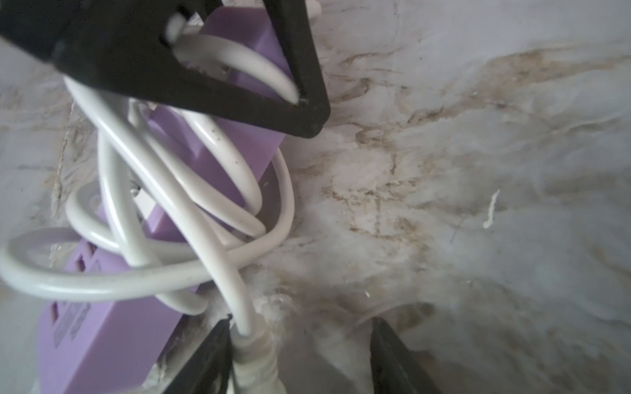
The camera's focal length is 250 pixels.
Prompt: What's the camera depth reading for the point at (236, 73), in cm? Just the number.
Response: 8.3

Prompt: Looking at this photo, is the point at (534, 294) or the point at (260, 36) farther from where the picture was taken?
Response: point at (534, 294)

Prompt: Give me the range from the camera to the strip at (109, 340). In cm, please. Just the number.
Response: 8.9

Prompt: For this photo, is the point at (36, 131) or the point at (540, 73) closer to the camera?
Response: point at (540, 73)

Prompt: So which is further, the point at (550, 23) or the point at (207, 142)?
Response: point at (550, 23)

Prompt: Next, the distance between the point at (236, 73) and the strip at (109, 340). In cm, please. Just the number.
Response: 10.0

